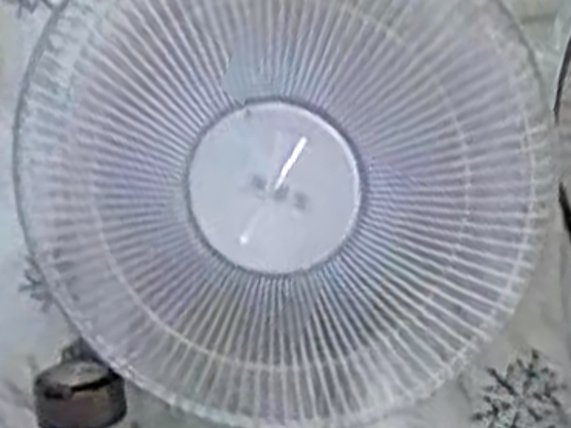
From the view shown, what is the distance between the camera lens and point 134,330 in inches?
30.41

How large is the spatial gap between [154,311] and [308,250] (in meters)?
0.105

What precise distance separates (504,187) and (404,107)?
0.251 feet

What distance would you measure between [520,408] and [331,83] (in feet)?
1.351

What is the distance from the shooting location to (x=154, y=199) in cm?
73.5

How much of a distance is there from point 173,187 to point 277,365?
0.406 ft

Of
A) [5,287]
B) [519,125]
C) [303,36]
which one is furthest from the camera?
[5,287]

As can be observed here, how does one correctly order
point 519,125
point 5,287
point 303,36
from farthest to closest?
1. point 5,287
2. point 303,36
3. point 519,125

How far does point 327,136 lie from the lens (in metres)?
0.681

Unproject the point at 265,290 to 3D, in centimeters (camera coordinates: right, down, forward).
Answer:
(-1.2, 4.5, 72.4)

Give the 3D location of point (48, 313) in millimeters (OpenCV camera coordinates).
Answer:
(-173, 73, 926)

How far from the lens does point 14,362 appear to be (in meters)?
0.937

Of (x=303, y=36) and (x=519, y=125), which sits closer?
(x=519, y=125)

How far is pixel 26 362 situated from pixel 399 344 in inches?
12.99

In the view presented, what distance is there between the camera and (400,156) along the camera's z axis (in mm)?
755

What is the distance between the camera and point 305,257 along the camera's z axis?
700 millimetres

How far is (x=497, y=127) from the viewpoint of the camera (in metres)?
0.714

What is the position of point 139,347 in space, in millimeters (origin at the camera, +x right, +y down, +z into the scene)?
(-91, 83, 780)

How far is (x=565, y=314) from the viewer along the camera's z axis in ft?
3.426

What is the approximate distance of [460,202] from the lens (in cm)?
73.0

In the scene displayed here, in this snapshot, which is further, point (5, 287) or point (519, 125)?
point (5, 287)

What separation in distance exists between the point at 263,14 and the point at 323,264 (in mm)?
199
